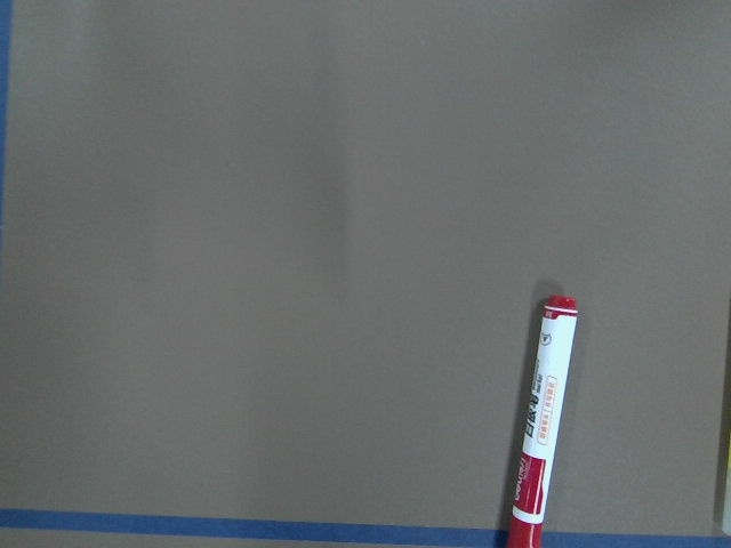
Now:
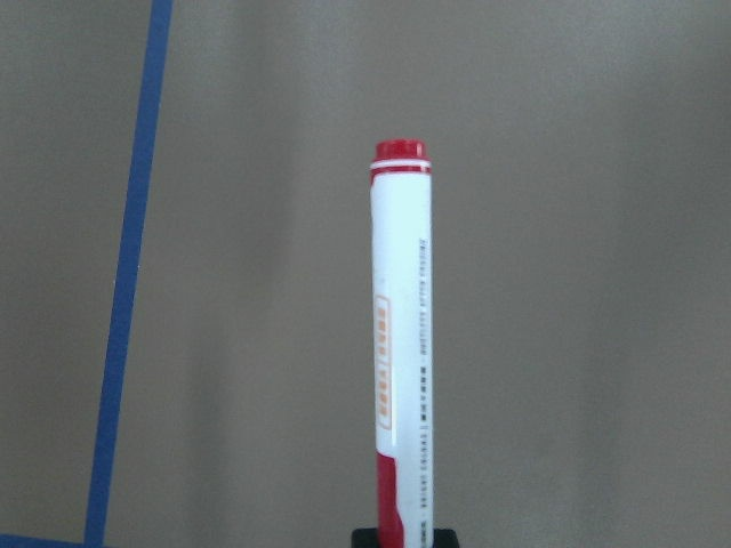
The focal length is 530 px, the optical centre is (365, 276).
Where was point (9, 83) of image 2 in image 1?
out of view
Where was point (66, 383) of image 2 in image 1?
out of view
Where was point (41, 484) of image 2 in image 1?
out of view
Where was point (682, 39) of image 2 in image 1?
out of view
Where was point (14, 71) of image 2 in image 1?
out of view
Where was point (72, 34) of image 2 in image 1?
out of view
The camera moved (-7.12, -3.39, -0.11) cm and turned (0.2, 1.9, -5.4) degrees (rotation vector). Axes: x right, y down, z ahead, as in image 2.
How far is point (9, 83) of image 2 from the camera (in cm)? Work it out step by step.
In image 1: out of view, so can't triangulate
Estimated depth ~ 25.8 cm
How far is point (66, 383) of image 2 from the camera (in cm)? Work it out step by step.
In image 1: out of view, so can't triangulate
Estimated depth ~ 26.7 cm
